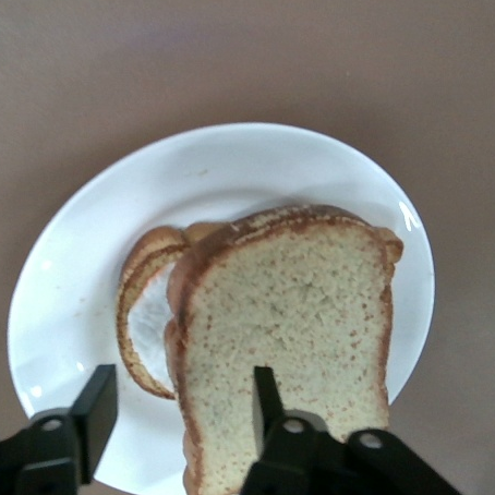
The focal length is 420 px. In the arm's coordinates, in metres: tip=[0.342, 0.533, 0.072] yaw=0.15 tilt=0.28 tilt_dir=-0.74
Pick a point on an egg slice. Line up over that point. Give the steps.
Egg slice: at (149, 300)
Where the gripper would land: (182, 366)
Error right in the picture ≈ -0.011 m
Error up in the picture ≈ 0.016 m
Picture right, in the arm's axes = (cos(yaw), sin(yaw)) = (cos(0.15), sin(0.15)) = (0.989, 0.149)
Picture up, in the arm's axes = (-sin(yaw), cos(yaw)) = (-0.149, 0.989)
Move = error right · picture right + error up · picture up = -0.011 · (0.989, 0.149) + 0.016 · (-0.149, 0.989) = (-0.013, 0.014) m
New position = tip + move = (0.342, 0.533) + (-0.013, 0.014) = (0.329, 0.547) m
Distance to move = √((-0.013)² + 0.014²) = 0.019 m
Lined up already (within 0.02 m)? 0.019 < 0.02, so yes
